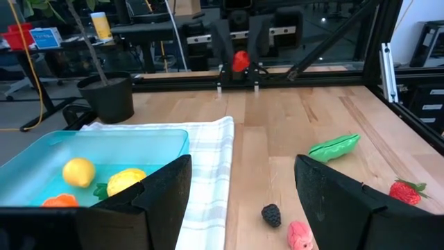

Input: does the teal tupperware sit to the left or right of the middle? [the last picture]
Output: left
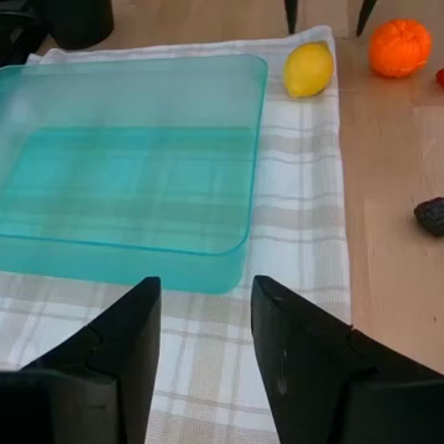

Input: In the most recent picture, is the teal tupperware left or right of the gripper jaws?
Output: left
